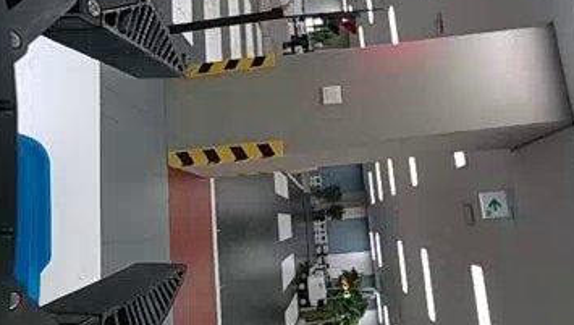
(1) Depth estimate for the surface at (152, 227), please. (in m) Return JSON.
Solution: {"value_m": 2.182}
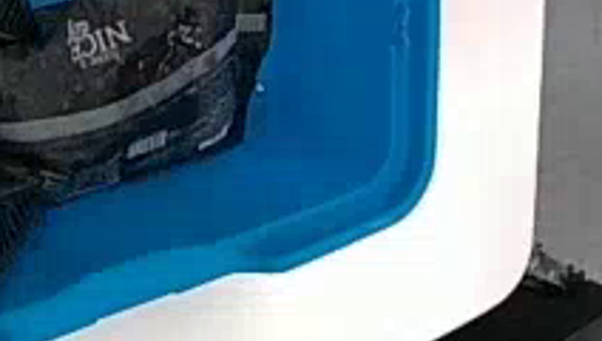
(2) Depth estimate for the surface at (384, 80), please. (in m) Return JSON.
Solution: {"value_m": 0.233}
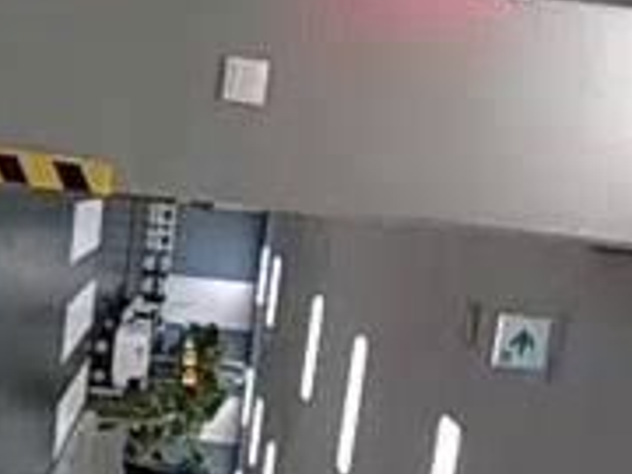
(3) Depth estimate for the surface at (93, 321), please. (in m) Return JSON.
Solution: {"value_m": 8.434}
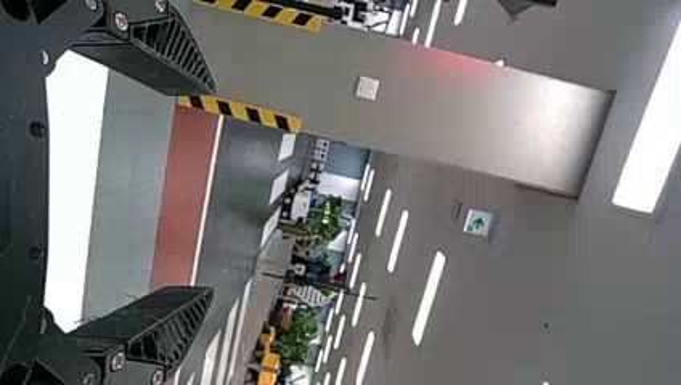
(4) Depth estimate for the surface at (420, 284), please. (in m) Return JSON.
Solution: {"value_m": 5.074}
